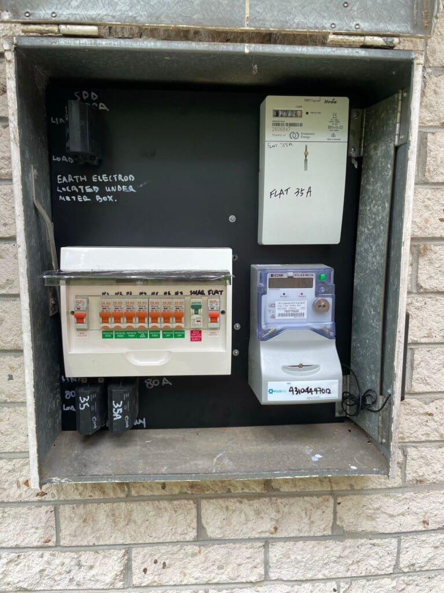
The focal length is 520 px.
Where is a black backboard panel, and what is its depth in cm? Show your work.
Pixel: (190, 211)
Endpoints: (130, 88), (275, 422)
Size in pixels = √((275 − 130)² + (422 − 88)²) = 364 px
Real size ≈ 58.2 cm
Distance = focal length × real size / size in pixels = 520 × 58.2 / 364 = 83.1 cm
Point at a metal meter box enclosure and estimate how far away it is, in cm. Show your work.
Pixel: (207, 223)
Endpoints: (182, 42), (229, 476)
Size in pixels = √((229 − 182)² + (476 − 42)²) = 437 px
Real size ≈ 68.1 cm
Distance = focal length × real size / size in pixels = 520 × 68.1 / 437 = 81.0 cm
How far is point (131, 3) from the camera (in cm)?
66.3
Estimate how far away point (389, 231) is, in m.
0.775
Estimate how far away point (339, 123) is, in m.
0.799
